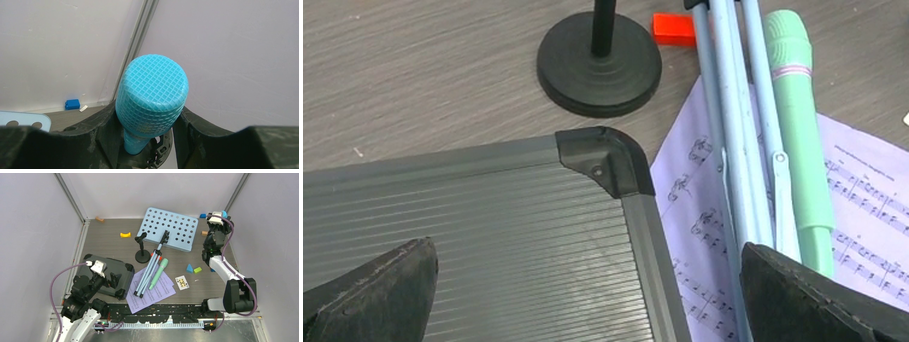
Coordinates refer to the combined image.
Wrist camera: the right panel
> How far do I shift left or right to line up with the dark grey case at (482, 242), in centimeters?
5.5 to the left
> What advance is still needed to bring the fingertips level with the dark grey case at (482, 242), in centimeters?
6.7
